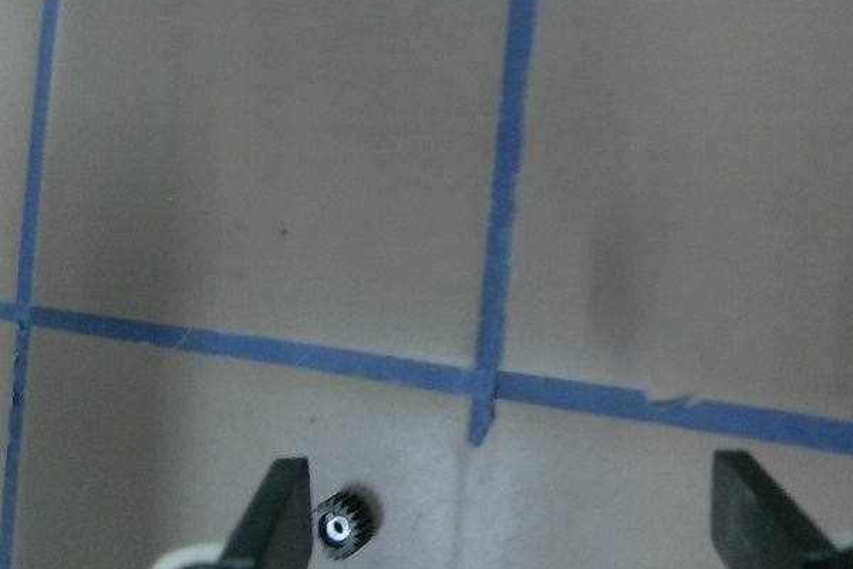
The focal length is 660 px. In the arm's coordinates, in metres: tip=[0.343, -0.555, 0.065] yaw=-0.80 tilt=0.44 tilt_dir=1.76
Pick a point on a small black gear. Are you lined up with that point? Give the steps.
Small black gear: at (343, 519)
Going straight down, the gripper lands at: (568, 425)
Offset right in the picture ≈ -0.086 m
Offset up in the picture ≈ -0.038 m
Picture right, in the arm's axes = (cos(yaw), sin(yaw)) = (cos(-0.80), sin(-0.80)) = (0.697, -0.717)
Picture up, in the arm's axes = (-sin(yaw), cos(yaw)) = (0.717, 0.697)
Move = offset right × picture right + offset up × picture up = -0.086 × (0.697, -0.717) + (-0.038) × (0.717, 0.697) = (-0.087, 0.035) m
Target = tip + move = (0.343, -0.555) + (-0.087, 0.035) = (0.256, -0.520) m
Length of the move = √((-0.087)² + 0.035²) = 0.094 m
Lined up (within 0.02 m)? 0.094 ≥ 0.02, so no
